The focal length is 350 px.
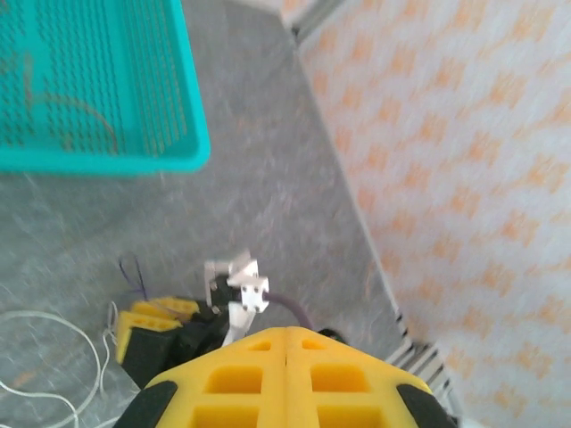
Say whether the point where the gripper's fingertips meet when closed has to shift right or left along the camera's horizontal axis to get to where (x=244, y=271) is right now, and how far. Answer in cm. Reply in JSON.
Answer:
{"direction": "left", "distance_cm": 2.9}

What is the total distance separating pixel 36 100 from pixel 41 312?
0.711ft

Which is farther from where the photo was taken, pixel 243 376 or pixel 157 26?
pixel 157 26

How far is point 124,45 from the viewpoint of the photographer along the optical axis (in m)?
0.44

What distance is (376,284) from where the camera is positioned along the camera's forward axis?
24.99 inches

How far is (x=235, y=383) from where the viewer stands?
0.241ft

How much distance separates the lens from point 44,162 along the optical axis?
0.840 feet

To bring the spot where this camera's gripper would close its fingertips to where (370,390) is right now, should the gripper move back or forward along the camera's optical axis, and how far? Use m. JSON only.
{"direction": "back", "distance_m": 0.030}

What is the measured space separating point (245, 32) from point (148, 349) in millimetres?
565

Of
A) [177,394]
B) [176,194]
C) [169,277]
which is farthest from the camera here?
[176,194]

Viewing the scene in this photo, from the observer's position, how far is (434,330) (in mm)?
682

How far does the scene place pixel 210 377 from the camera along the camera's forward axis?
0.227 ft

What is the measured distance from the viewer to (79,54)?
0.41 metres

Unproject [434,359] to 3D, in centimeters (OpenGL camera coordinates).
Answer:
(29.7, -28.0, -67.2)

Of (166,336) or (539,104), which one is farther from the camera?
(539,104)

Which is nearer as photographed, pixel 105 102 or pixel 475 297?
pixel 105 102

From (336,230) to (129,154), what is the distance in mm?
356

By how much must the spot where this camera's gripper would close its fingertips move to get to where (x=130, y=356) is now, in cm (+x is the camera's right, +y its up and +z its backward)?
(-12.0, -7.7, -18.2)

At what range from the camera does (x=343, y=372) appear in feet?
0.23

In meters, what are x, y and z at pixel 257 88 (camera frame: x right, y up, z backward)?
(-0.041, 0.217, -0.601)

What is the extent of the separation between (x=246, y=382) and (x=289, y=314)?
42.8cm

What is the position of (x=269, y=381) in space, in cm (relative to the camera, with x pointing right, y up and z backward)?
(-0.2, -3.1, -6.5)

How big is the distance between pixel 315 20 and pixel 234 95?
0.34 m

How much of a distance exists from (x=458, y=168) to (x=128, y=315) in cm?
56.4

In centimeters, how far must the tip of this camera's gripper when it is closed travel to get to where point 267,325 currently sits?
38.2

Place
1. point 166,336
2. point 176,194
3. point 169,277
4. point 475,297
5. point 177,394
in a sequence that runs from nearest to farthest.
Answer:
1. point 177,394
2. point 166,336
3. point 169,277
4. point 176,194
5. point 475,297

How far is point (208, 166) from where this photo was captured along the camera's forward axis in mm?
482
